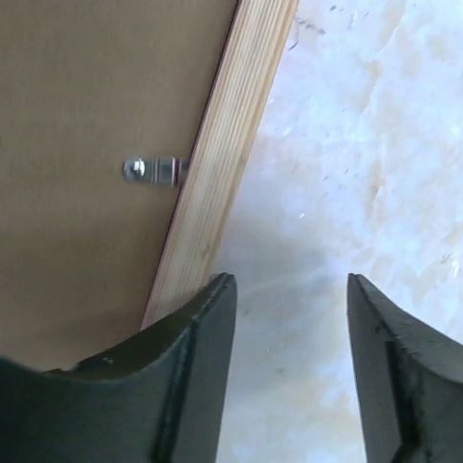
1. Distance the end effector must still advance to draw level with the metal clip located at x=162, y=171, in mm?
19 millimetres
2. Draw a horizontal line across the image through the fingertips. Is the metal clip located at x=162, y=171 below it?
No
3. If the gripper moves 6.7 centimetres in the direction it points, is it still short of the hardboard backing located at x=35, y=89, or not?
No
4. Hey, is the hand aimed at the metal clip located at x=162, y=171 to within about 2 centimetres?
No
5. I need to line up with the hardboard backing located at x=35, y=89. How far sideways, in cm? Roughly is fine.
Left 7 centimetres
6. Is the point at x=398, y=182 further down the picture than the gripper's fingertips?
No
